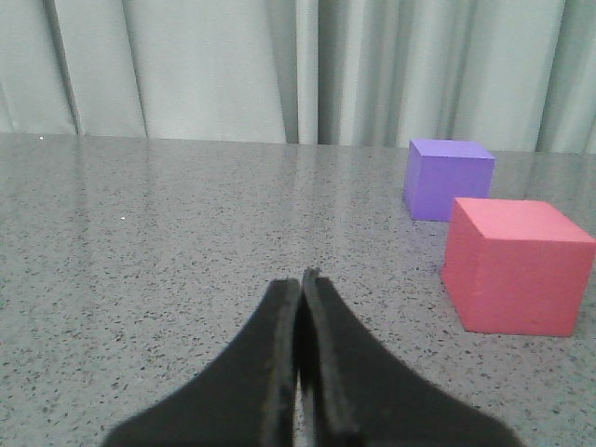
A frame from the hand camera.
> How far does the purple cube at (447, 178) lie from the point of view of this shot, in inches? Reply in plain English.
Seen from the camera, the purple cube at (447, 178) lies at a depth of 15in.
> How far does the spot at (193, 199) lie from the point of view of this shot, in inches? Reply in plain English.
Seen from the camera, the spot at (193, 199) lies at a depth of 17in.
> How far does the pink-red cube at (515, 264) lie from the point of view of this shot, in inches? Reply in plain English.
Seen from the camera, the pink-red cube at (515, 264) lies at a depth of 9in.
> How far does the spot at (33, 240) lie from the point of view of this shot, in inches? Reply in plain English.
Seen from the camera, the spot at (33, 240) lies at a depth of 14in.
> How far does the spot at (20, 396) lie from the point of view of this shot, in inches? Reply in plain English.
Seen from the camera, the spot at (20, 396) lies at a depth of 8in.
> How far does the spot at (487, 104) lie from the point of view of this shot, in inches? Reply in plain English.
Seen from the camera, the spot at (487, 104) lies at a depth of 25in.
